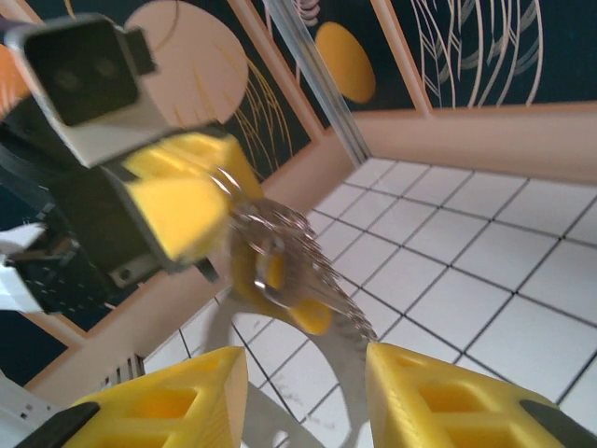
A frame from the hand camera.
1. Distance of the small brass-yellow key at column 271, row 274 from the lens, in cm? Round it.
14 cm
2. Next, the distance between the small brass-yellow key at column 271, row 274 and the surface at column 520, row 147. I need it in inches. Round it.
23 in
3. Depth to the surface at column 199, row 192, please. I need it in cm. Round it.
13 cm
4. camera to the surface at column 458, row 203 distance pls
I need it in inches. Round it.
24 in
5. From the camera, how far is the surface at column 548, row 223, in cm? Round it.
49 cm
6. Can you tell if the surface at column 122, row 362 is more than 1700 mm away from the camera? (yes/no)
no
